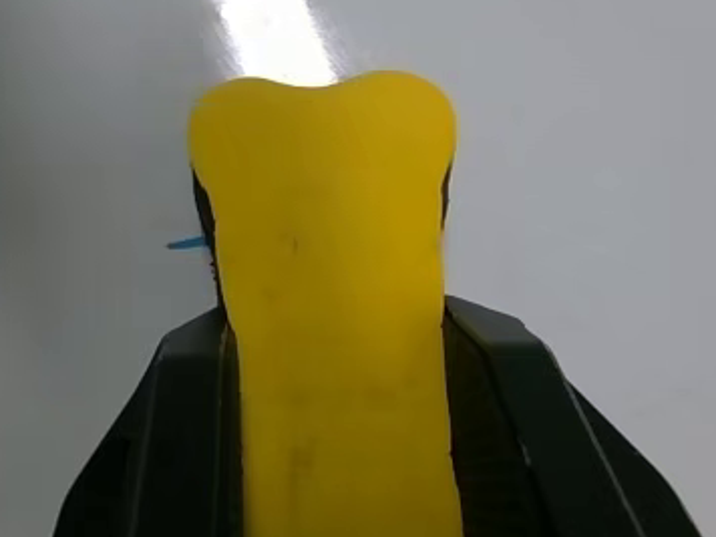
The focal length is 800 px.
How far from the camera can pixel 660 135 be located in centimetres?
13.5

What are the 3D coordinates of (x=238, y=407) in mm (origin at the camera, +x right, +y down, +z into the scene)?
(-13, 15, 83)

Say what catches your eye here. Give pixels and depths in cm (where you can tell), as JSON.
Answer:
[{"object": "yellow eraser", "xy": [328, 242], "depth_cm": 9.4}, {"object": "tiny blue stroke", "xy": [190, 242]}]

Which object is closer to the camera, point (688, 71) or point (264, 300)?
point (264, 300)

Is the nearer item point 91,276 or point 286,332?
point 286,332

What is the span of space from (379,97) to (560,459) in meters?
0.051

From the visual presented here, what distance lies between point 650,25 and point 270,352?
0.092m

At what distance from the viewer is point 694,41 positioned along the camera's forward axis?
140 millimetres

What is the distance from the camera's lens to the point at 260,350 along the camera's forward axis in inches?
3.50

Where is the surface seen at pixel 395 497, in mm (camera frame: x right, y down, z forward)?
(4, 25, 87)

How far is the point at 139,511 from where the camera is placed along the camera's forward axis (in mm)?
63

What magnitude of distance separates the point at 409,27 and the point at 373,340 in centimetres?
6.4

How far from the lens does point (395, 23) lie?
13.3cm

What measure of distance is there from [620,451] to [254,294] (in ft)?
0.135

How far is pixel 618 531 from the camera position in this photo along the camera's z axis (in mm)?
66

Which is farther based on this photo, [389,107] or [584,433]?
[389,107]

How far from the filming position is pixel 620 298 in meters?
0.129

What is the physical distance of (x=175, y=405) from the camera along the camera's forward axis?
0.243ft
